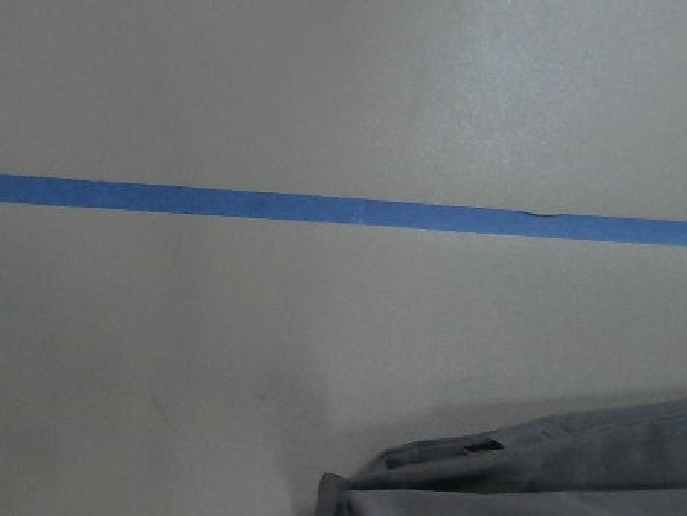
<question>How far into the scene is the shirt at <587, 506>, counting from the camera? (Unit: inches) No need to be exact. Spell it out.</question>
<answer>nine inches</answer>
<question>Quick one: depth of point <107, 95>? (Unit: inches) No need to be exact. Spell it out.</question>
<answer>ten inches</answer>
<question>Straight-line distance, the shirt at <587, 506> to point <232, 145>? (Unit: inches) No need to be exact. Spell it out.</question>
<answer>seven inches</answer>
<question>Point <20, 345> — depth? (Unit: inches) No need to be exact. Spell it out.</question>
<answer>nine inches</answer>
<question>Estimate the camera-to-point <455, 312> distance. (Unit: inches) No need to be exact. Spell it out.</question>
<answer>ten inches</answer>
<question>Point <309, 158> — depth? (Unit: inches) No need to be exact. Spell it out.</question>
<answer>ten inches</answer>
